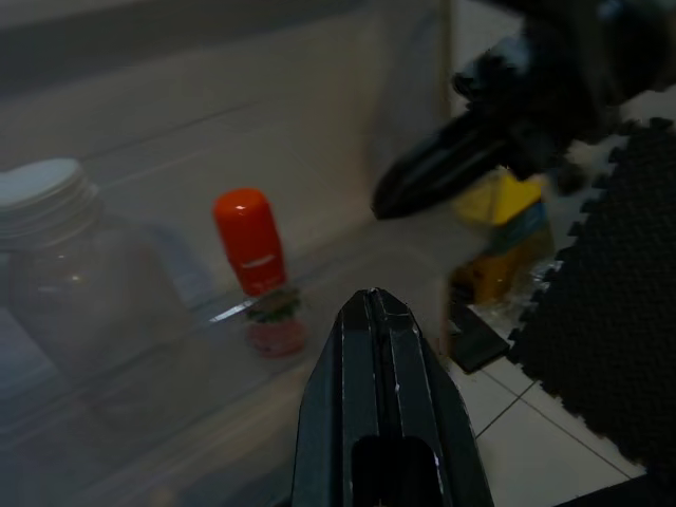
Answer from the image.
Find the distance between the point at column 618, row 175 and the point at column 648, row 450. In mm, please.
About 515 mm apart.

Let me know the depth of the point at column 62, row 181. In mm, please.
That's 152 mm.

What's the depth of the point at column 489, row 285 in this frame in mm?
That's 1033 mm.

The point at column 78, row 235 is it farther from camera than the point at column 623, row 223?
no

When you look at this picture and think about how far things are from the camera, which would you say is nearer, the point at column 618, row 175 or the point at column 506, row 283?
That would be the point at column 618, row 175.

